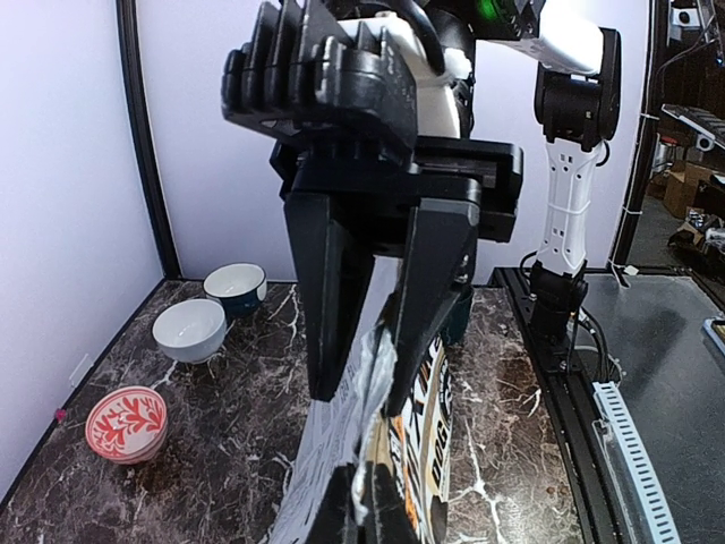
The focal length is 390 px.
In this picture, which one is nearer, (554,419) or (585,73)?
(585,73)

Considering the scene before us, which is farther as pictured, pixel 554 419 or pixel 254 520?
pixel 554 419

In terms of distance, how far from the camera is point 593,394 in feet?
1.540

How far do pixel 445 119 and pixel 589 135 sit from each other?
302mm

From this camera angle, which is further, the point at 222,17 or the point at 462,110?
the point at 222,17

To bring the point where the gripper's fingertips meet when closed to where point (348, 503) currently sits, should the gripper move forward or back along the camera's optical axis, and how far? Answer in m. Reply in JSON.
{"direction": "back", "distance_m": 0.022}

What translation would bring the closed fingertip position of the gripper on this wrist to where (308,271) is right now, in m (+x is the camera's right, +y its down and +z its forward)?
(-0.018, -0.055, 0.045)

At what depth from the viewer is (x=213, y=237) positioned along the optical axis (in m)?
0.810

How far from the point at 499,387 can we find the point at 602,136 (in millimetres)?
356

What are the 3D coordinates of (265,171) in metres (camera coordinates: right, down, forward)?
(-0.170, -0.198, 0.726)

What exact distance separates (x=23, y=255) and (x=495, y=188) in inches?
23.94

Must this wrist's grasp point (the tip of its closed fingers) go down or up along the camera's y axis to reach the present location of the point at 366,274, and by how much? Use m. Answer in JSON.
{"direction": "up", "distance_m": 0.054}

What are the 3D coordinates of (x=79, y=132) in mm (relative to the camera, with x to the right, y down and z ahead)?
(-473, -245, 527)

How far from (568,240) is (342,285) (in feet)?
1.389

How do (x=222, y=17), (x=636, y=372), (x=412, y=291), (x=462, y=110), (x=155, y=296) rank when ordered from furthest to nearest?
(x=155, y=296) > (x=222, y=17) > (x=636, y=372) > (x=462, y=110) > (x=412, y=291)

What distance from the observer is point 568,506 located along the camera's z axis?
1.107 ft

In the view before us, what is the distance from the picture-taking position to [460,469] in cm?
40.0

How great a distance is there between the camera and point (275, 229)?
78.5 cm

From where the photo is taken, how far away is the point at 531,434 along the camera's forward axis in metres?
0.431

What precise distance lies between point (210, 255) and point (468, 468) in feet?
2.235

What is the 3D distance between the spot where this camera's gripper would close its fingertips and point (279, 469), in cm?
37.5

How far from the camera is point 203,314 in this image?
1.934ft

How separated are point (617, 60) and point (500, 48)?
328mm

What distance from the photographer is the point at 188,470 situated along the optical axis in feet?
1.318

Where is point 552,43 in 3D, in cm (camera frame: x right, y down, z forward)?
(14.8, -17.1, 22.8)

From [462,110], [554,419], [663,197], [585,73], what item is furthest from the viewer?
[663,197]

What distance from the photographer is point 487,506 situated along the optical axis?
14.00 inches
